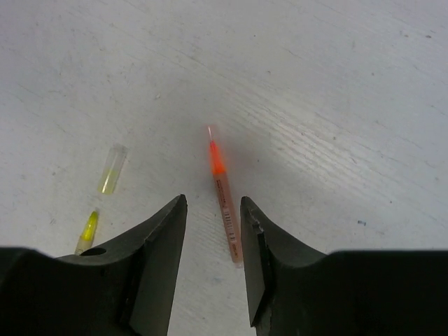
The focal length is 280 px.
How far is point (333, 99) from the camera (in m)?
0.211
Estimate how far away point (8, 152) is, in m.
0.247
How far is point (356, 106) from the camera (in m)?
0.209
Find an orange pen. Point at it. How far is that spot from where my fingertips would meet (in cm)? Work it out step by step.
Where the fingertips would meet: at (212, 202), depth ≈ 14.9 cm
Orange pen: at (225, 203), depth ≈ 22.0 cm
Forward = object depth - fingertip depth = 22.0 - 14.9 = 7.1 cm
Right of the fingertips ≈ 0.8 cm
Down from the fingertips ≈ 0.8 cm
Straight-line distance = √(forward² + right² + down²) = √(7.1² + 0.8² + 0.8²) = 7.2 cm
